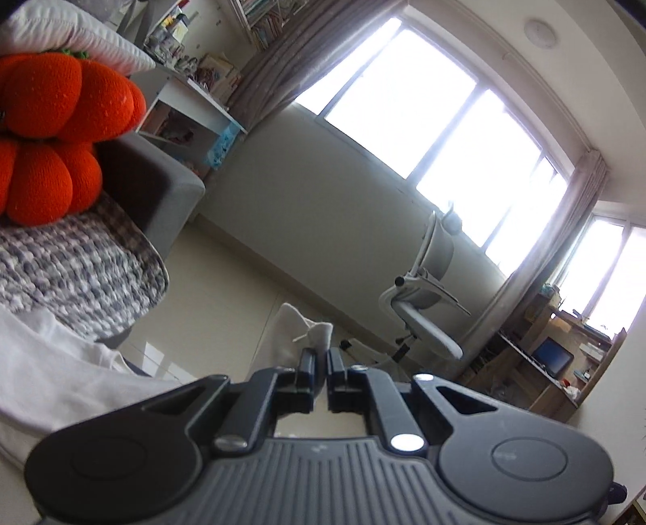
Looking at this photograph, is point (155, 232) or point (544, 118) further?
point (544, 118)

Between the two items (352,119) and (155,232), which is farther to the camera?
(352,119)

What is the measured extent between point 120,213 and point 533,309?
2673 millimetres

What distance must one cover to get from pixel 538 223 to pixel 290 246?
205.0 cm

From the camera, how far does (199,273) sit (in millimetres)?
1458

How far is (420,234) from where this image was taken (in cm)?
202.2

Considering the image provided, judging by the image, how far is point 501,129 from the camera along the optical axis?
1825mm

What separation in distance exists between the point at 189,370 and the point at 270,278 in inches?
47.90

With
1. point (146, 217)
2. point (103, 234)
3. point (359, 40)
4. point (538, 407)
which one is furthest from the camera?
point (359, 40)

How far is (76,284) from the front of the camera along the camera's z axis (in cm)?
30.9

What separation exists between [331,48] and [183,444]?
2.081 m

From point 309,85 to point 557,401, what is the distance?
2.512 meters

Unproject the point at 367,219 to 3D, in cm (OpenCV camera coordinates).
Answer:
(32.9, -43.6, 198.9)

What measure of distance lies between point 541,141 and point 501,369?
1.909m

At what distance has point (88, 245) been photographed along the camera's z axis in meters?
0.357

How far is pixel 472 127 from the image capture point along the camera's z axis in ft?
6.007

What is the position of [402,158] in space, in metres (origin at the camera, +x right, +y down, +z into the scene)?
(0.581, -0.873, 1.908)

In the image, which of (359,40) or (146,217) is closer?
(146,217)

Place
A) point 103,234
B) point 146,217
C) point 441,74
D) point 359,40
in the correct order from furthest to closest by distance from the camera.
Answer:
1. point 441,74
2. point 359,40
3. point 146,217
4. point 103,234

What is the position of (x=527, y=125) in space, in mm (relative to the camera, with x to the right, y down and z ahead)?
(1717, -1308, 1777)

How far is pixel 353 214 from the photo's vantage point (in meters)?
1.977

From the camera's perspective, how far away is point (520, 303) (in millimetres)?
1978

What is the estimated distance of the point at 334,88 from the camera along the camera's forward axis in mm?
1752
